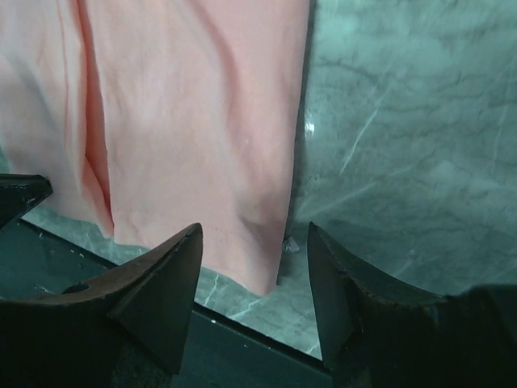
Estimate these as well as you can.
<question>How far is the pink cloth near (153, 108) in front of your fingers, counting only the direction they point?</question>
<answer>Counting only the direction the gripper points, the pink cloth is ahead of the jaw tips by 6.4 cm.</answer>
<question>Work out how far left or right the pink cloth is from the claw.</question>
<answer>To be in line with the pink cloth, the fingertips should slide 5.6 cm left.</answer>
